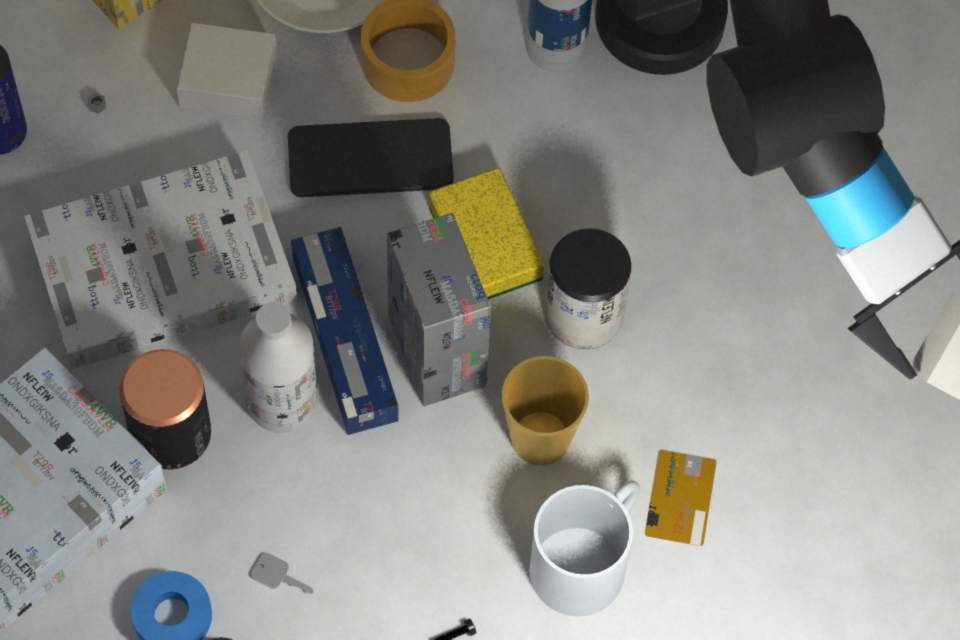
### Say how far the key at x=275, y=573 is from the box at x=227, y=70. I need it in m.
About 0.5 m.

### From this vantage point, how far off is the key at x=275, y=573? I need it in m.
About 2.4 m.

### What's the distance from my viewpoint to the card at x=680, y=497? I need it in m.
About 2.5 m.

### Depth of the bottle at x=279, y=369 from the viewer? I need it in m.
About 2.4 m.

### Estimate depth: the box at x=227, y=70. I need it in m.
About 2.6 m.

